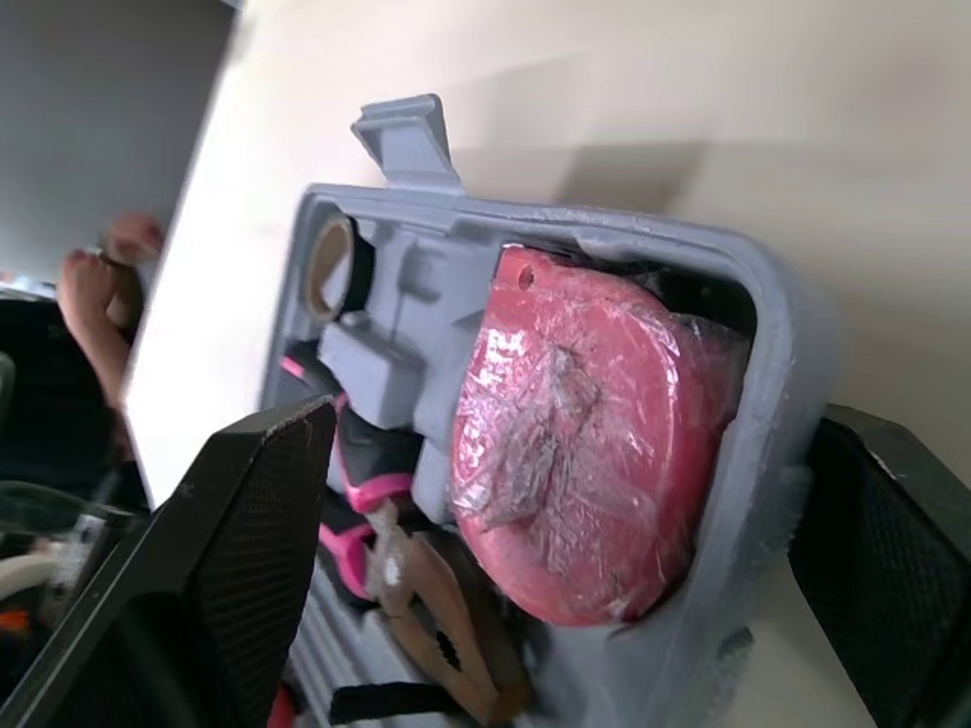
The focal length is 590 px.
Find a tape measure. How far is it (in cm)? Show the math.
Location: (584, 440)
Edge pixels: (535, 615), (633, 278)
Apparent size = √((633 − 535)² + (615 − 278)²) = 351 px
Real size ≈ 5.5 cm
Distance = focal length × real size ÷ apparent size = 590 × 5.5 ÷ 351 = 9.2 cm
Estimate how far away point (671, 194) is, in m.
0.121
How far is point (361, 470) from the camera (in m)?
0.155
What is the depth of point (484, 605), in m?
0.120
